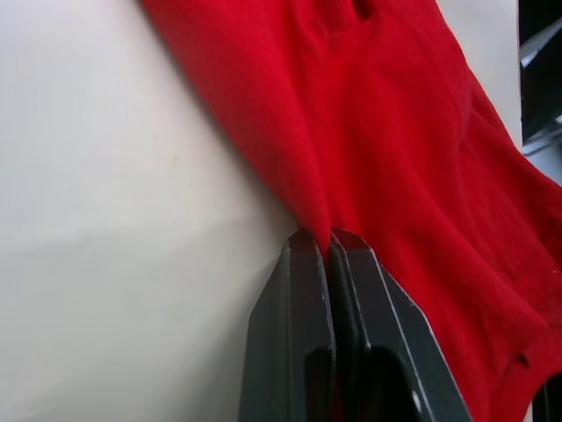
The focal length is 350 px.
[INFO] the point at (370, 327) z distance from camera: 59 millimeters
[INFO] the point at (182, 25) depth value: 92 millimeters
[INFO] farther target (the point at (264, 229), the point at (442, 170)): The point at (442, 170)
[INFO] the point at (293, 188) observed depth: 84 millimeters
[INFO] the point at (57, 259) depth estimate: 70 millimeters
